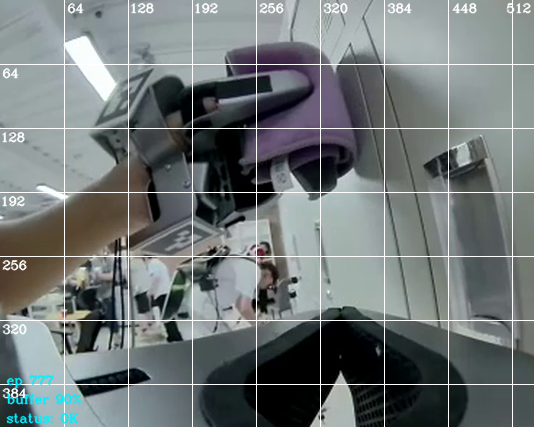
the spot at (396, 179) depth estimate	0.130 meters
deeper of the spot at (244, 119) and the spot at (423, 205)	The spot at (244, 119)
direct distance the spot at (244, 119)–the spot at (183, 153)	0.054 meters
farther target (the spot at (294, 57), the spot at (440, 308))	The spot at (294, 57)
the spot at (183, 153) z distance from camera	0.163 meters
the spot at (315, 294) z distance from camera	0.453 meters
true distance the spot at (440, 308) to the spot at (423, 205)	0.065 meters
